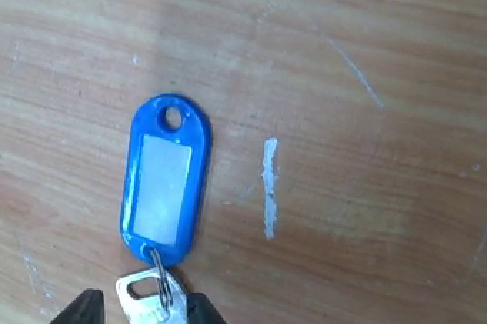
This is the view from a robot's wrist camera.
> how big is the blue key lengthwise
Tell me briefly.
The span of the blue key along its longest direction is 4.6 centimeters.
> Range to the blue key? Tell me briefly.
The estimated depth of the blue key from the camera is 14.4 centimeters.
